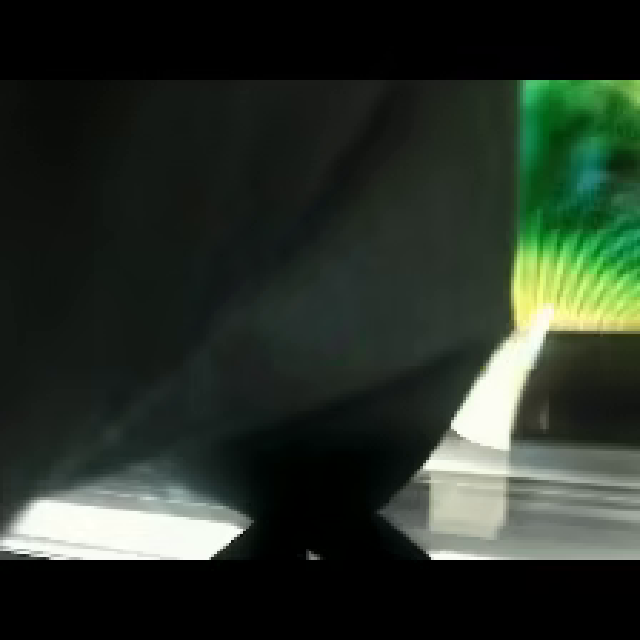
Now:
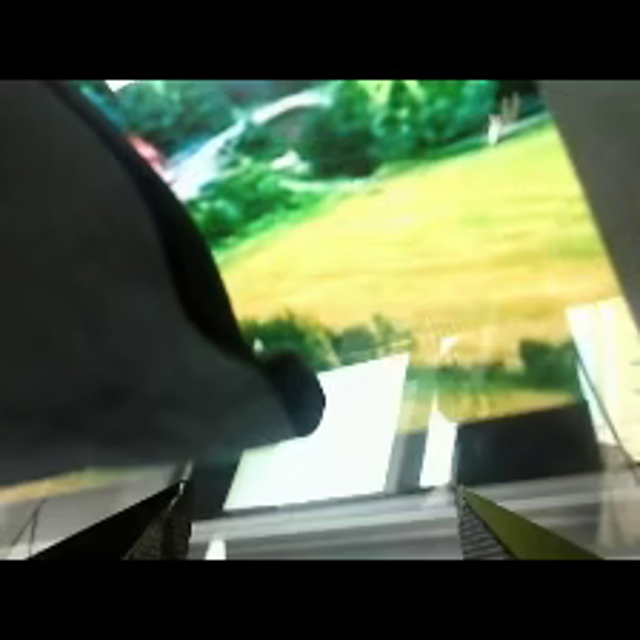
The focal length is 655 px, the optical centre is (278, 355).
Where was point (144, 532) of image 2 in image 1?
on the gripper
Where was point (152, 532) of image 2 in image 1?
on the gripper
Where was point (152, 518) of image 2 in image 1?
on the gripper
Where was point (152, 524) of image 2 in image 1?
on the gripper
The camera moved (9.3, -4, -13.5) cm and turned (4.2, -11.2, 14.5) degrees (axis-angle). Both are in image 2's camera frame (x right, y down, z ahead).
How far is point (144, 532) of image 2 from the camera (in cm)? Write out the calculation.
Same point in image 1: it moves with the camera, so can't triangulate
Depth by eye ≈ 15.9 cm
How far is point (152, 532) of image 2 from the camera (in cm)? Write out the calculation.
Same point in image 1: it moves with the camera, so can't triangulate
Depth by eye ≈ 16.6 cm
